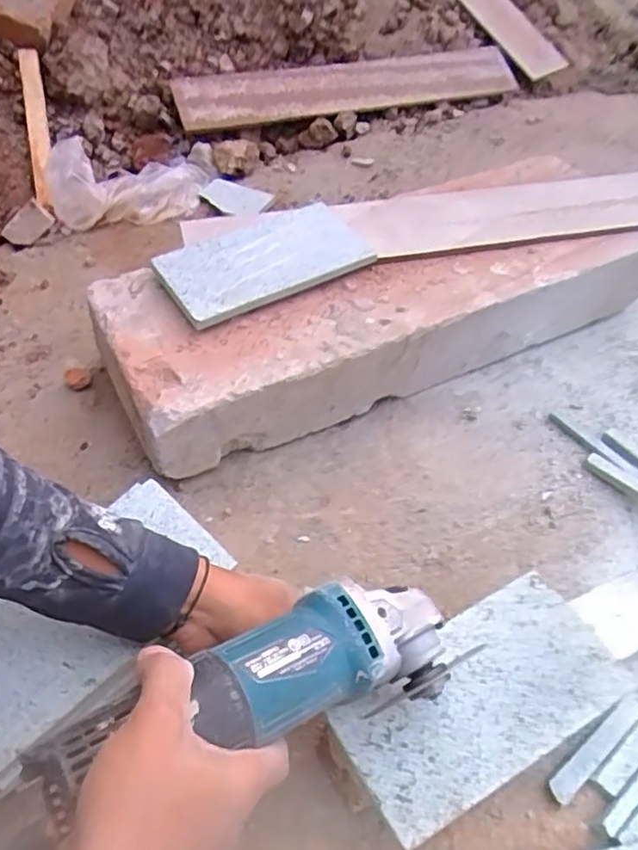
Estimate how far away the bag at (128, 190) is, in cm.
89.1
